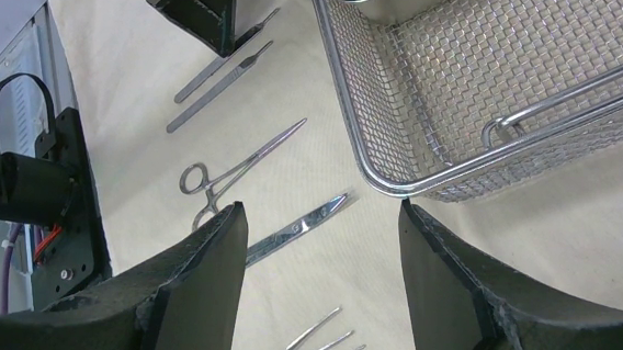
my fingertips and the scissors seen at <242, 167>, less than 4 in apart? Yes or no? No
